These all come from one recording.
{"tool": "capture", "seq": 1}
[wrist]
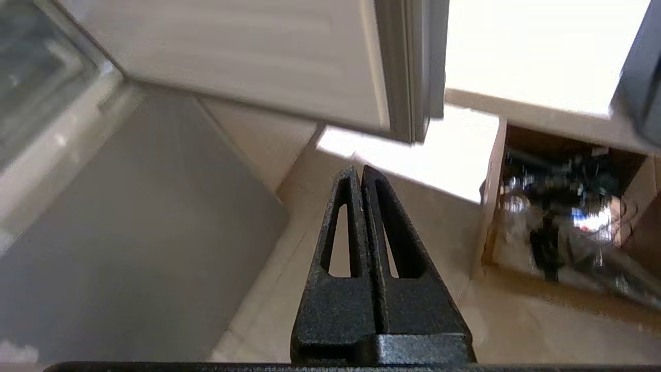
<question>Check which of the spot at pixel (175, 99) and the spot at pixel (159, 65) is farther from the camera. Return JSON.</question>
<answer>{"answer": "spot at pixel (175, 99)"}</answer>
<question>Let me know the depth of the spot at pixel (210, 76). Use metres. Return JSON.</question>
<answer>{"answer_m": 0.484}</answer>
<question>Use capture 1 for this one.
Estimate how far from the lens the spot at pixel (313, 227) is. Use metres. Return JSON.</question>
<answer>{"answer_m": 1.273}</answer>
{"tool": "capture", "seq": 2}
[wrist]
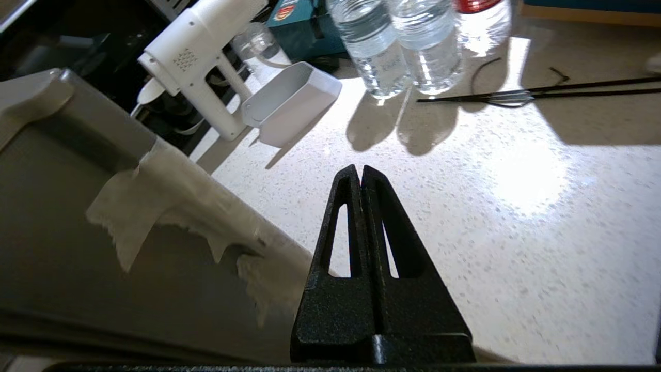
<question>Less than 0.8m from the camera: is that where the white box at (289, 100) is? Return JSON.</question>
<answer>{"answer": true}</answer>
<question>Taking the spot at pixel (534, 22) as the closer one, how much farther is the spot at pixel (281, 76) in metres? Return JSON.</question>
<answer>{"answer_m": 0.132}</answer>
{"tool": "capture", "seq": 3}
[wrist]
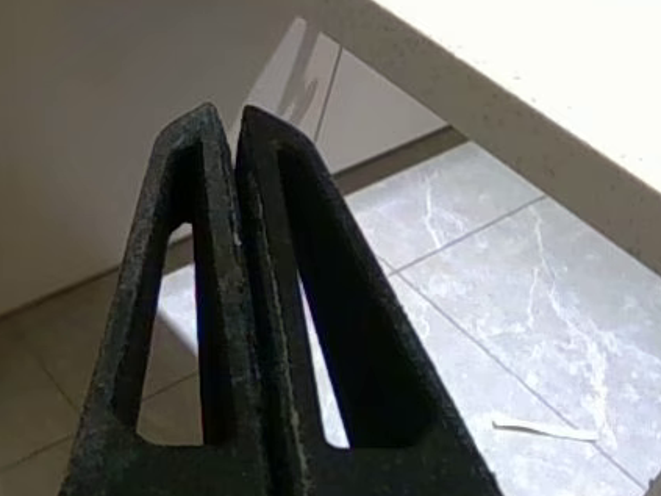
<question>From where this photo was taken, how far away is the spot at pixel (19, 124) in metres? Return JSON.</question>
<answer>{"answer_m": 1.116}</answer>
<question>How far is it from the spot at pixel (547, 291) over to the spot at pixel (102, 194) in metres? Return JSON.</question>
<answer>{"answer_m": 0.778}</answer>
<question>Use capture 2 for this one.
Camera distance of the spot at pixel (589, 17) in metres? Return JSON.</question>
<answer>{"answer_m": 0.400}</answer>
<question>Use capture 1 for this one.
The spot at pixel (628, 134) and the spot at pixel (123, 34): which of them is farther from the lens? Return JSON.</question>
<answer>{"answer": "spot at pixel (123, 34)"}</answer>
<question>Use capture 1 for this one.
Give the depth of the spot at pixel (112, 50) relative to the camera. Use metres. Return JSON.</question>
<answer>{"answer_m": 0.555}</answer>
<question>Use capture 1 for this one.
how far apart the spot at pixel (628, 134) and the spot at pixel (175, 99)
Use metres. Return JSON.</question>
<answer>{"answer_m": 0.749}</answer>
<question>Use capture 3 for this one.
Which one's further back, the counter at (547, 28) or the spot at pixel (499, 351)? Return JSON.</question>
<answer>{"answer": "spot at pixel (499, 351)"}</answer>
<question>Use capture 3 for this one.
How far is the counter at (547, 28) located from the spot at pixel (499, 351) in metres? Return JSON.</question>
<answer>{"answer_m": 1.021}</answer>
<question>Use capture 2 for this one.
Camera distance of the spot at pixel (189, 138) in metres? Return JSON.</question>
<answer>{"answer_m": 0.719}</answer>
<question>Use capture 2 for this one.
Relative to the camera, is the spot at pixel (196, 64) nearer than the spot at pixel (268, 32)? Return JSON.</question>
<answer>{"answer": true}</answer>
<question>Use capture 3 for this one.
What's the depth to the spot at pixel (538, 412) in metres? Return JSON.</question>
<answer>{"answer_m": 1.526}</answer>
